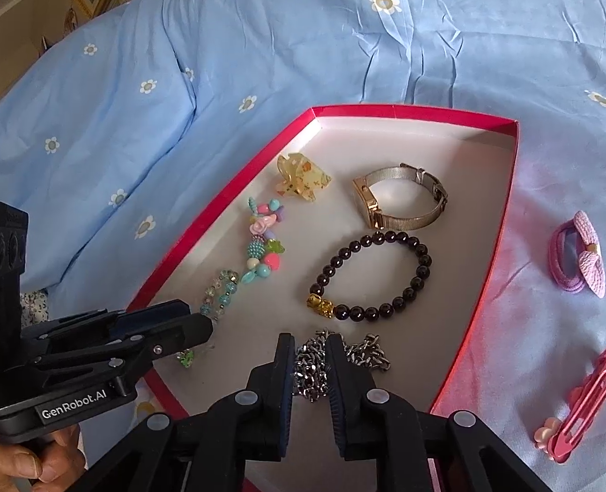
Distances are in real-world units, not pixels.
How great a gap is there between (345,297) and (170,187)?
0.404 meters

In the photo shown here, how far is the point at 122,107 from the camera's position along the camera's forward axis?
1.926 feet

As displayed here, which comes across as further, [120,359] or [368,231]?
[368,231]

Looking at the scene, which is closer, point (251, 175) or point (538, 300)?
point (538, 300)

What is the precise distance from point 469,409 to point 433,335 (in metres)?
0.041

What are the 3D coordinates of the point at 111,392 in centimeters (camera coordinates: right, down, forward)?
(-7.8, 5.8, 8.6)

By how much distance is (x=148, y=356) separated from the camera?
120mm

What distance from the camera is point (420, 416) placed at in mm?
67

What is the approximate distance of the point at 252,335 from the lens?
0.168 meters

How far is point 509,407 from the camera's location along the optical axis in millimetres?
84

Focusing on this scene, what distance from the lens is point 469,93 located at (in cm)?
23.7

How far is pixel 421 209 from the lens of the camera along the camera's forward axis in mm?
179

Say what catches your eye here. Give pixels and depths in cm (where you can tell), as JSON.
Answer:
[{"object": "flowered sheet", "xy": [344, 40], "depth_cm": 37.8}, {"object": "silver chain", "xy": [368, 353]}, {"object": "pink hair clip", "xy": [587, 395]}, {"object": "purple hair tie", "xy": [579, 260]}]

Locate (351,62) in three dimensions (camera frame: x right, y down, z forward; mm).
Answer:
(76, -291, 382)

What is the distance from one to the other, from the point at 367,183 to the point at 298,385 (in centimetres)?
14.5

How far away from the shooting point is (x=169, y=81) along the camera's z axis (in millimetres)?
622

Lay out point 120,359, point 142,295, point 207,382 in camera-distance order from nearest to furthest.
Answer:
1. point 120,359
2. point 207,382
3. point 142,295

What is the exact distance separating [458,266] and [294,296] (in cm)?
9.9
